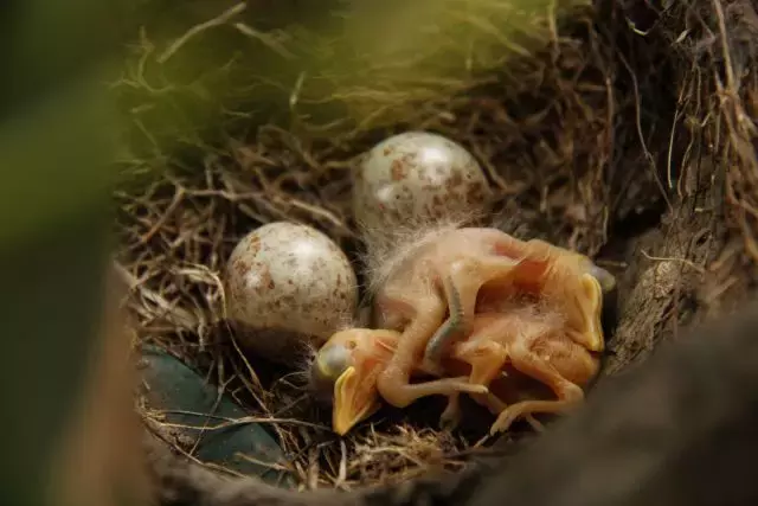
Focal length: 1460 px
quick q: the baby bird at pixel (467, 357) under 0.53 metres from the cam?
Yes.

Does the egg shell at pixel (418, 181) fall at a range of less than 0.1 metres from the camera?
No.

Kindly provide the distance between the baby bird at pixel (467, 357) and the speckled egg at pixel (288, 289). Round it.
About 0.03 metres.

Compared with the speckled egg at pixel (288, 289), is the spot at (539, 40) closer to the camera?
No.

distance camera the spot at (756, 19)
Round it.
About 0.22 metres.

